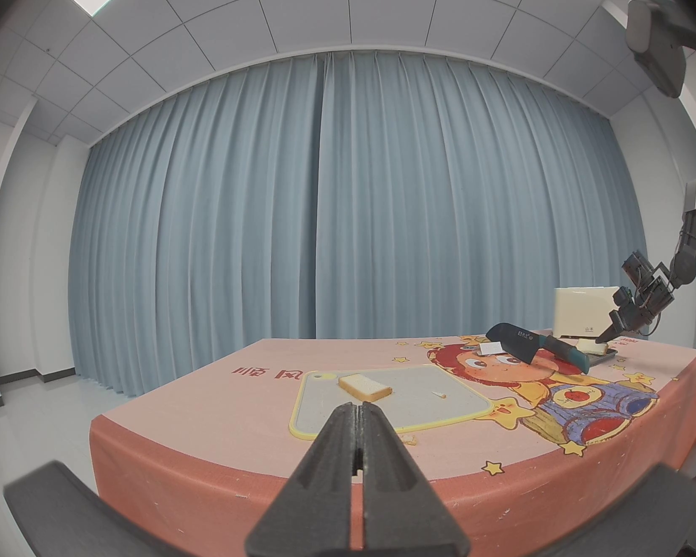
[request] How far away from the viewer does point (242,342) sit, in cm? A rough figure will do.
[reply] 123 cm.
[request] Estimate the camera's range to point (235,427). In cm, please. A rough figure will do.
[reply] 21 cm.
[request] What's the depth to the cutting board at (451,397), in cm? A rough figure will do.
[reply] 26 cm.
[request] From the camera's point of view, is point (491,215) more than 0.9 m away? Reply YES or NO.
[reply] YES.
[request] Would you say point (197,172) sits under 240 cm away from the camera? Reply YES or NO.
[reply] YES.
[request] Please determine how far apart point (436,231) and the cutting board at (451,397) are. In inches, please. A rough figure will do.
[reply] 43 in.
